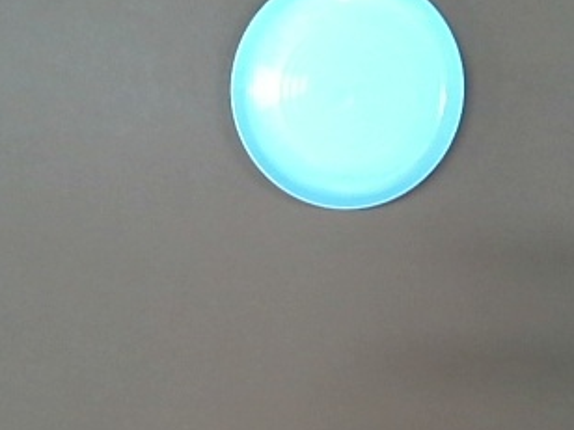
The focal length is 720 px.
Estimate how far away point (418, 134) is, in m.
0.587
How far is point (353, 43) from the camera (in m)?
0.575
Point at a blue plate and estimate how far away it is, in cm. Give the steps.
Position in the image: (349, 88)
Endpoints: (230, 89), (464, 89)
Size in pixels = 464 - 230 = 234 px
True size ≈ 18.7 cm
Depth = focal length * true size / size in pixels = 720 * 18.7 / 234 = 57.5 cm
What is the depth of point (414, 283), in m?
0.621
